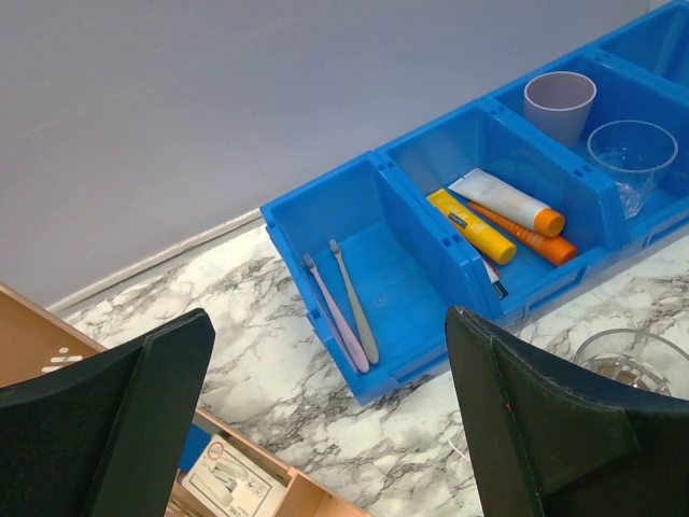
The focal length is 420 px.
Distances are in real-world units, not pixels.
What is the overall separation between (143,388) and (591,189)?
427 mm

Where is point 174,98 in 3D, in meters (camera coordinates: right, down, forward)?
(-0.212, -0.202, 0.512)

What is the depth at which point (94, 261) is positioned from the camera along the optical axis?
2.076 ft

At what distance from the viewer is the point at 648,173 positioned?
1.398ft

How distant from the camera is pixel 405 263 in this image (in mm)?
531

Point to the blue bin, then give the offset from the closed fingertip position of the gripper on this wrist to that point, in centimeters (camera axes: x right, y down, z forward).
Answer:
(404, 280), offset (7.5, 0.2, 36.9)

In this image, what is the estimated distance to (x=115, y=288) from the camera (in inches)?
25.25

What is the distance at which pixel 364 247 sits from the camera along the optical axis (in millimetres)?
562

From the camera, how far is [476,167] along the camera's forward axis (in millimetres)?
580

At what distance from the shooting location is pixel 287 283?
564 mm

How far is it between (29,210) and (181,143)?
214mm

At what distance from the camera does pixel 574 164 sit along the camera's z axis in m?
0.425

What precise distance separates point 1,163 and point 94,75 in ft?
0.517

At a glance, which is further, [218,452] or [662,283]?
[662,283]

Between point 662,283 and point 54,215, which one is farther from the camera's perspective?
point 54,215

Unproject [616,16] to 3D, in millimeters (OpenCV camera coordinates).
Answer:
(428, -396, 668)

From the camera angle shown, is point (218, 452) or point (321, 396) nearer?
point (218, 452)

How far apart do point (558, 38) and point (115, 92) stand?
64.1 centimetres
